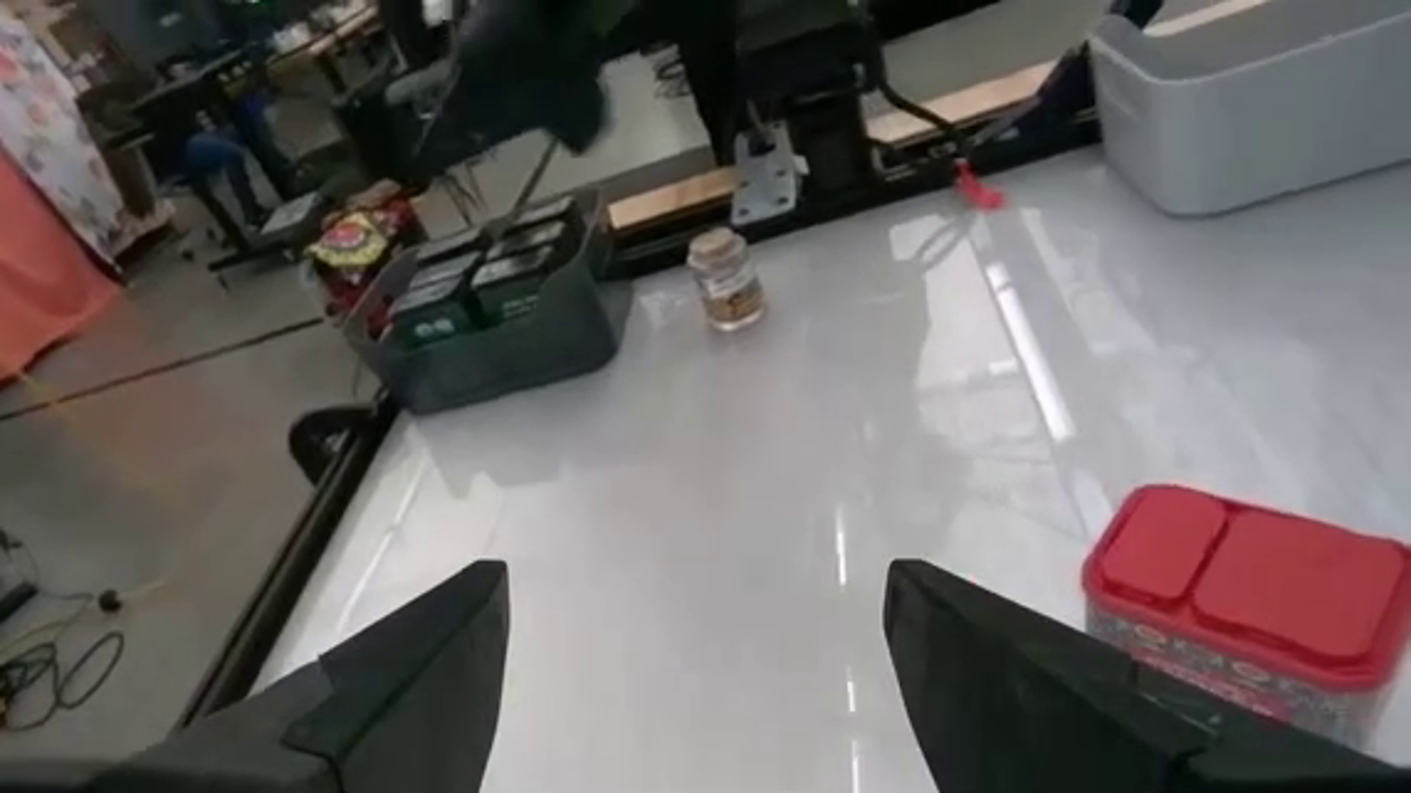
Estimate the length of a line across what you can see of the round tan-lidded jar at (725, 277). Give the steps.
Physical span ~ 6.7 cm
Edges: (709, 231), (743, 326)
Span in the image = sqrt((743 - 709)**2 + (326 - 231)**2) = 101 px
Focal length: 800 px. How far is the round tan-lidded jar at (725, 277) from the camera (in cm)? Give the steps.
Distance = focal length * physical span / span in the image = 800 * 6.7 / 101 = 53.1 cm
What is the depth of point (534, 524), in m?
0.468
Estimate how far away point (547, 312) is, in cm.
53.9
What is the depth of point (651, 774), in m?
0.319
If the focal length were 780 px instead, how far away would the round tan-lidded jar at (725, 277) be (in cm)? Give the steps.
Distance = focal length * physical span / span in the image = 780 * 6.7 / 101 = 51.7 cm
